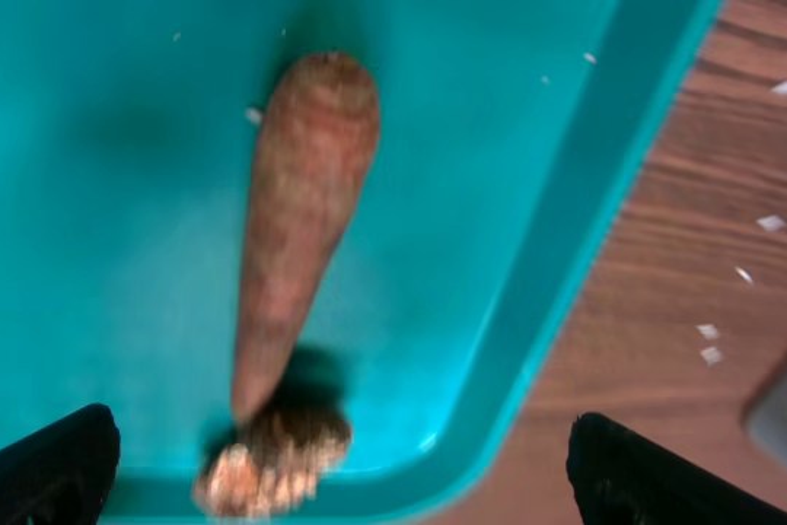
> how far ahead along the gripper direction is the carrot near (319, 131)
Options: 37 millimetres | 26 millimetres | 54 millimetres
26 millimetres
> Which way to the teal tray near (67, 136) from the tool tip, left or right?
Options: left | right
left
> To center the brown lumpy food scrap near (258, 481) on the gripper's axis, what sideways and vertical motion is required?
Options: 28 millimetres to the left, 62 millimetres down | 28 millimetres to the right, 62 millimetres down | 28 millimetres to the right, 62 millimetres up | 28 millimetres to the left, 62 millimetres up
28 millimetres to the left, 62 millimetres down
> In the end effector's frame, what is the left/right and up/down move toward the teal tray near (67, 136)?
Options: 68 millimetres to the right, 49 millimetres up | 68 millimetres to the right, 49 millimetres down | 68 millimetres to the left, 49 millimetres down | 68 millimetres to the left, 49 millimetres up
68 millimetres to the left, 49 millimetres up
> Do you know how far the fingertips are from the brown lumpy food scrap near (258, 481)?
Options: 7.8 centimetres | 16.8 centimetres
7.8 centimetres
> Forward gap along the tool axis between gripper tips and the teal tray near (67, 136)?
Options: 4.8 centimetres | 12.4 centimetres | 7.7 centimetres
4.8 centimetres
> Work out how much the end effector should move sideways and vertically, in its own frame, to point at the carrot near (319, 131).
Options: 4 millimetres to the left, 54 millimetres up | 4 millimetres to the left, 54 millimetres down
4 millimetres to the left, 54 millimetres up
